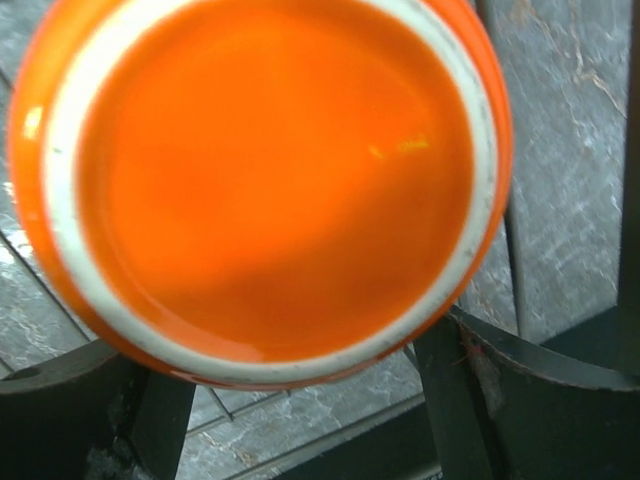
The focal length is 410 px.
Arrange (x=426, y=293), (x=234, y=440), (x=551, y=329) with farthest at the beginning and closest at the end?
1. (x=551, y=329)
2. (x=234, y=440)
3. (x=426, y=293)

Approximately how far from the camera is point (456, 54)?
6.2cm

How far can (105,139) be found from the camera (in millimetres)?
56

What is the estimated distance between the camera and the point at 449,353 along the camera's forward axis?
107 mm

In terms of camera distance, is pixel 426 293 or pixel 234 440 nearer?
pixel 426 293

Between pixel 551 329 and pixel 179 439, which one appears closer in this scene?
pixel 179 439

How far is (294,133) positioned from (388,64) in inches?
0.69

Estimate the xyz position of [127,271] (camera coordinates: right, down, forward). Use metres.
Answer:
(-0.030, 0.005, 0.063)

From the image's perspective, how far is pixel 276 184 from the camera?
66 millimetres

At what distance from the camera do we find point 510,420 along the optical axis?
75 millimetres

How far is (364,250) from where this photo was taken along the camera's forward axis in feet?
0.238

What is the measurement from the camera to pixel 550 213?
0.720ft

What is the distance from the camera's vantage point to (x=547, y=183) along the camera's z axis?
0.690 ft

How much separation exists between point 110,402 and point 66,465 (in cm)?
1.3

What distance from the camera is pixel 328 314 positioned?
75mm

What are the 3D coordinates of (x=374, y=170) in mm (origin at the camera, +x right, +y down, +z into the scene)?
(9, -11, 68)

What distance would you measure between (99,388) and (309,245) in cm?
4.6

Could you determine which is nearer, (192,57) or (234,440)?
(192,57)

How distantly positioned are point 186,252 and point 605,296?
28.1 cm

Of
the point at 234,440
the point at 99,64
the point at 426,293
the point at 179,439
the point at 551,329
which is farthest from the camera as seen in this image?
the point at 551,329

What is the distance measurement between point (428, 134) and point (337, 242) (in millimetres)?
23

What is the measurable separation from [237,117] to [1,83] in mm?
128

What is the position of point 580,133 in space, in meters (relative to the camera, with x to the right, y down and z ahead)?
(0.128, -0.052, 0.203)
